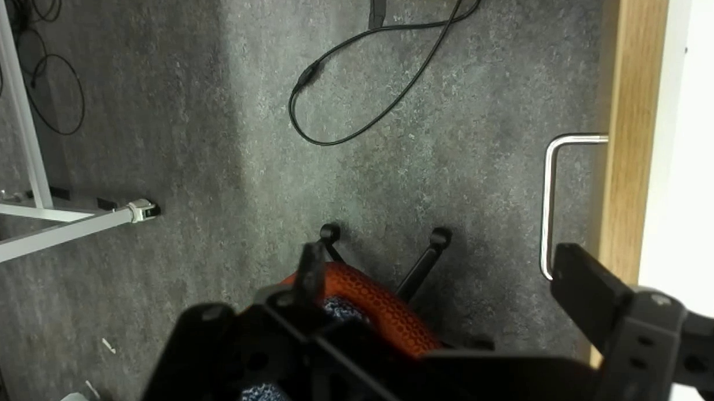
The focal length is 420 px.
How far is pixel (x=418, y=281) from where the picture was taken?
about 114 centimetres
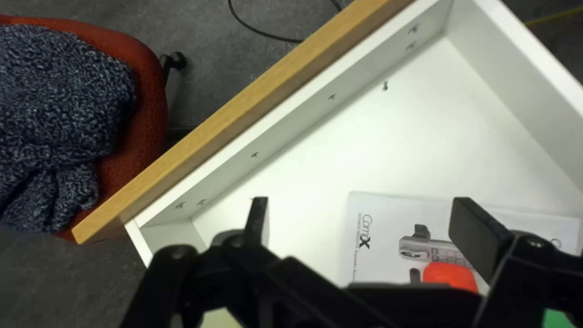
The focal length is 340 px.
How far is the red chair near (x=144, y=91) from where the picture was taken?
about 75 centimetres
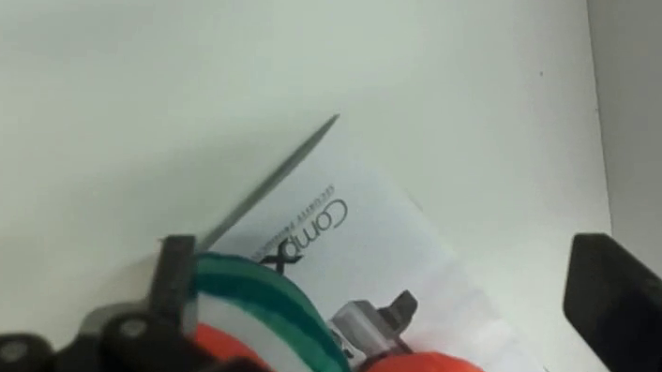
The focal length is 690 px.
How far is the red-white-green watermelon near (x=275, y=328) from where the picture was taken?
about 21 centimetres
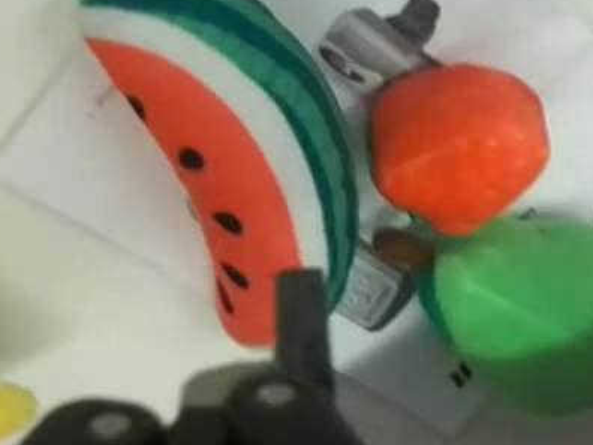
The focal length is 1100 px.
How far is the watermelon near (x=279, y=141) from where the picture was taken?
about 30 centimetres
